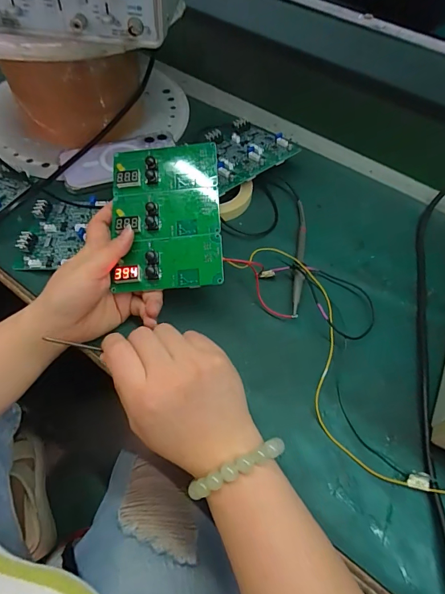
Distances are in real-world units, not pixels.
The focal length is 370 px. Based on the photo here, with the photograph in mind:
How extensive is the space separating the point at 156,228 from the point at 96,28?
0.177 m

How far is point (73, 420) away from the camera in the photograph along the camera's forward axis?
0.773 metres

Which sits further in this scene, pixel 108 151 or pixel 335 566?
pixel 108 151

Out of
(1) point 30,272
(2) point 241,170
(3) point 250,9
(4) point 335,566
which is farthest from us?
(3) point 250,9

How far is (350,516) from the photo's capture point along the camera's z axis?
0.970 feet

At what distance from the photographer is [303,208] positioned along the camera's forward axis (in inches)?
18.27

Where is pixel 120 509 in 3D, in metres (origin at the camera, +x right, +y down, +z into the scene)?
(-0.121, 0.252, 0.453)

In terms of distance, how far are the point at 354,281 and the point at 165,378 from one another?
25.4 cm

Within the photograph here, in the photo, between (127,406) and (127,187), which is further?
(127,187)

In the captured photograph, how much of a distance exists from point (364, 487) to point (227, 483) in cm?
12.9

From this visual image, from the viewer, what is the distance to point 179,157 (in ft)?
1.233

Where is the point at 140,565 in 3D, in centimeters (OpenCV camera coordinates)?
(-8.7, 28.6, 40.7)

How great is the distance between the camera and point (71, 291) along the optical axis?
317 millimetres

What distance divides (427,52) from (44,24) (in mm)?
719

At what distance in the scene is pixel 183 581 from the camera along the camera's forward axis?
39.8cm

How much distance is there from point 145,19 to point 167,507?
49.4 centimetres

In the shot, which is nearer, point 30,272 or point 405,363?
point 405,363

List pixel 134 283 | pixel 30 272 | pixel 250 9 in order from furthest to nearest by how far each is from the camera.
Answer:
1. pixel 250 9
2. pixel 30 272
3. pixel 134 283

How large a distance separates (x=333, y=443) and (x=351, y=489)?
0.037m

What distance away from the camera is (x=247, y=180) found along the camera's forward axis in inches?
17.54

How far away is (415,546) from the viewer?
0.286 metres

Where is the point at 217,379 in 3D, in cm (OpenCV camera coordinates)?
(-0.4, 5.8, 26.7)

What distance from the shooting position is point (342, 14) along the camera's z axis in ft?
2.564
